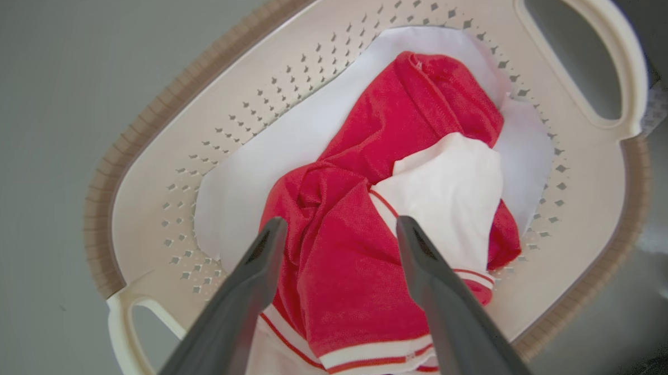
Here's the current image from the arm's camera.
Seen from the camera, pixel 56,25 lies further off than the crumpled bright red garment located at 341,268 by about 11.7 centimetres.
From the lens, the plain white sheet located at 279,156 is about 23.8 centimetres away.
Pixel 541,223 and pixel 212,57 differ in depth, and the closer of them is pixel 212,57.
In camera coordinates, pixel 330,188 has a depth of 18.8 centimetres.
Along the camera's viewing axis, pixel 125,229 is 16.9 centimetres out.
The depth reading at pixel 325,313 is 15.6 centimetres.
